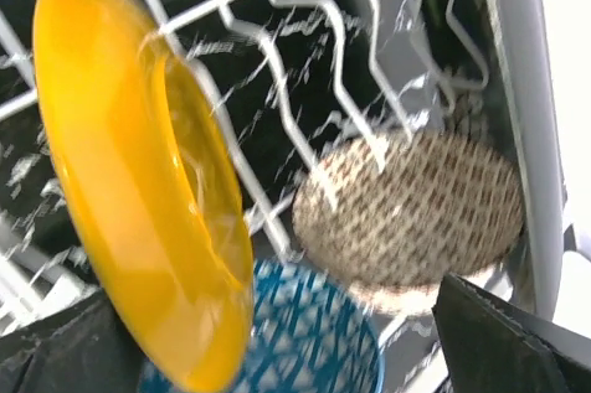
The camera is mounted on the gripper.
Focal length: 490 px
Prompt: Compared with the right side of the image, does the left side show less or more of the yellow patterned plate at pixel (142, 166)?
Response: More

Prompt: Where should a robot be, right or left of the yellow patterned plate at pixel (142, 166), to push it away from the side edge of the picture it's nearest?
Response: Left

